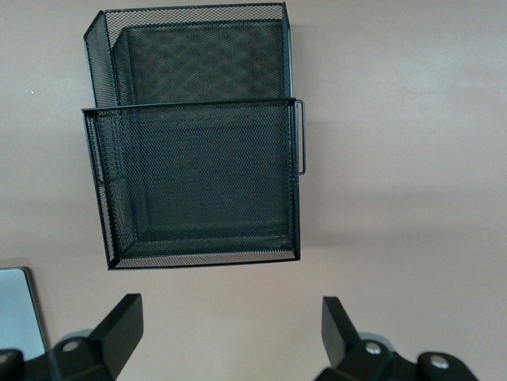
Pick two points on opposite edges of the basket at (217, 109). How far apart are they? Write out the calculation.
Actual size ≈ 25.4 cm
Edges: (88, 141), (297, 131)
Apparent size = √((297 - 88)² + (141 - 131)²) = 209 px
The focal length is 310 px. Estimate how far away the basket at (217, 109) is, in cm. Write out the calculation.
Distance = focal length × actual size / apparent size = 310 × 25.4 / 209 = 37.7 cm
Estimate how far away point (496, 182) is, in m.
0.527
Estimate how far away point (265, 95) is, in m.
0.492
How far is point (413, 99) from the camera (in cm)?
49.8
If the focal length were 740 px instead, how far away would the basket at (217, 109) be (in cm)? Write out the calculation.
Distance = focal length × actual size / apparent size = 740 × 25.4 / 209 = 89.9 cm
